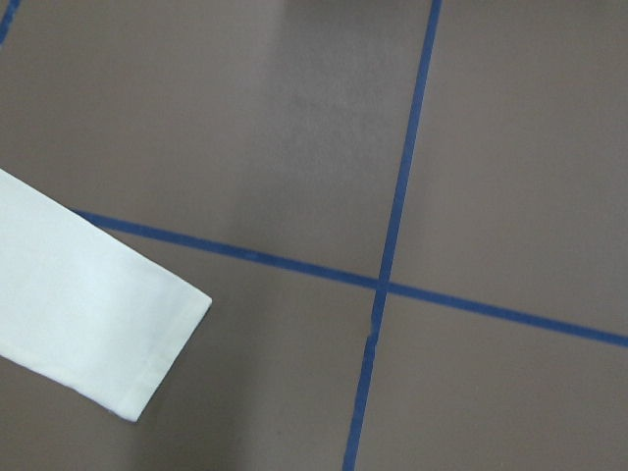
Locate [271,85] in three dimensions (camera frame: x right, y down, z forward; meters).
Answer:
(-0.042, -0.143, 0.436)

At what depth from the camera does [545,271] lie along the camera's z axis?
16.72 inches

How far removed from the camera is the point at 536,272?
0.424m

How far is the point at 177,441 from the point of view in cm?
37.2

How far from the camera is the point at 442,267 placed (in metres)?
0.417

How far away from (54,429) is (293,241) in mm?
248

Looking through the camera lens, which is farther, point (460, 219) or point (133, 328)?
point (460, 219)

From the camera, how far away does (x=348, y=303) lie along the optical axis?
404mm

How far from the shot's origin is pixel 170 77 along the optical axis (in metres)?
0.430

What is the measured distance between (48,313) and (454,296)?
353mm

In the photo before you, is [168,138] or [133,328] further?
[168,138]

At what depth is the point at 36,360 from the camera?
0.374 meters

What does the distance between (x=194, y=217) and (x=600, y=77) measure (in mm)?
433

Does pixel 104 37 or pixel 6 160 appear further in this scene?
pixel 104 37

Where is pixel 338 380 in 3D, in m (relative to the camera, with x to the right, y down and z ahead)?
(0.020, 0.126, 0.391)

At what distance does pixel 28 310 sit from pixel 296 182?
25.4 cm

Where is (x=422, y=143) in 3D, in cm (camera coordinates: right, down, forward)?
(10.4, -8.7, 43.8)

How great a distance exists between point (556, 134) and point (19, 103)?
0.513 metres

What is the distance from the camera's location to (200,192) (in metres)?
0.412

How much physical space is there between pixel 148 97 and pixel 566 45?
0.425 metres

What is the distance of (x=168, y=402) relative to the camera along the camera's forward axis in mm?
377
